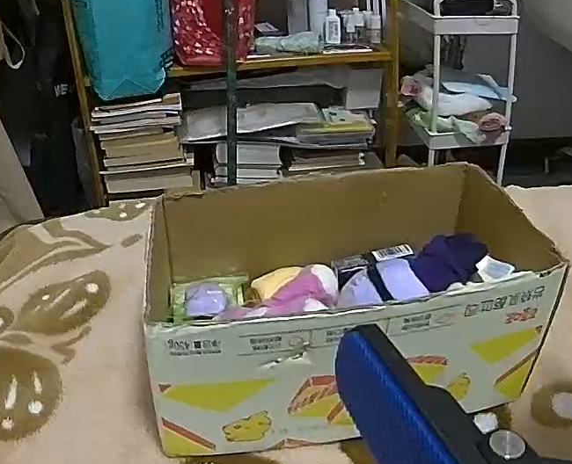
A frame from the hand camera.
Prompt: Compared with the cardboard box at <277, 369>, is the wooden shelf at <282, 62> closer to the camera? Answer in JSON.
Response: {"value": false}

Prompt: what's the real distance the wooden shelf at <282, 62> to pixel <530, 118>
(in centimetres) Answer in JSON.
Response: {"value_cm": 90.2}

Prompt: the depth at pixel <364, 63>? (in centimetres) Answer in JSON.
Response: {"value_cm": 118.0}

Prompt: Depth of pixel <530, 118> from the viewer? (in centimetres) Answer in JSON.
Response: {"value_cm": 154.2}

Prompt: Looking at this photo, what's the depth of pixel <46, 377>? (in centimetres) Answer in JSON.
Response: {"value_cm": 37.3}

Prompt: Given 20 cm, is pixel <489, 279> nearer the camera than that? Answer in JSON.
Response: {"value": false}

